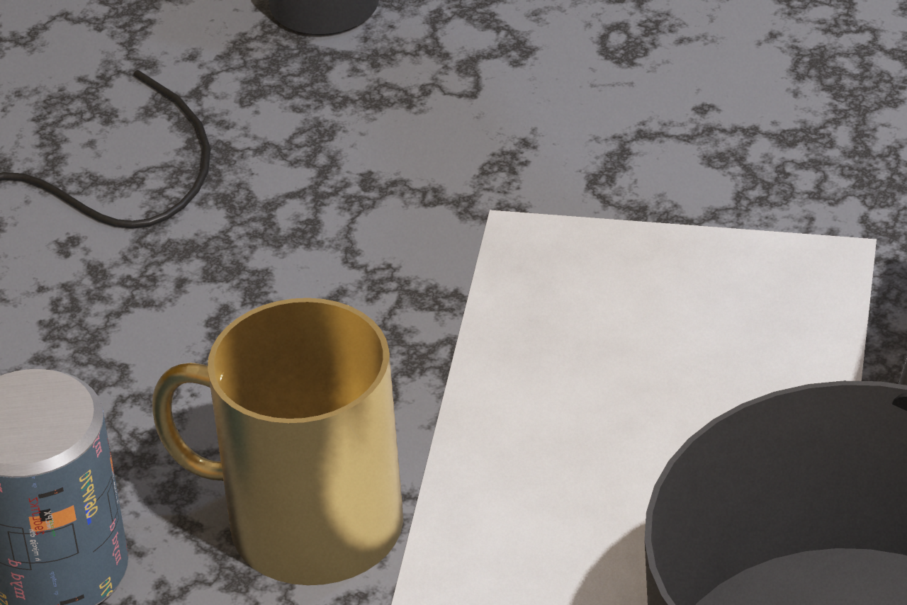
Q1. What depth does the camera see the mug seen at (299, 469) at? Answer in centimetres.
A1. 148 cm

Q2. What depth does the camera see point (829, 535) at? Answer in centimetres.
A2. 153 cm

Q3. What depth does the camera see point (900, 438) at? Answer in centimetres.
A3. 148 cm

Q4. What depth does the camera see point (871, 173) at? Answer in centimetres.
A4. 176 cm

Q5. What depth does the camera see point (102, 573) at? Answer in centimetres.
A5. 152 cm

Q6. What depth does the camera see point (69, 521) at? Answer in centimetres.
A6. 149 cm

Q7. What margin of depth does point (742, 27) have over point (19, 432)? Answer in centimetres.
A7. 39 cm

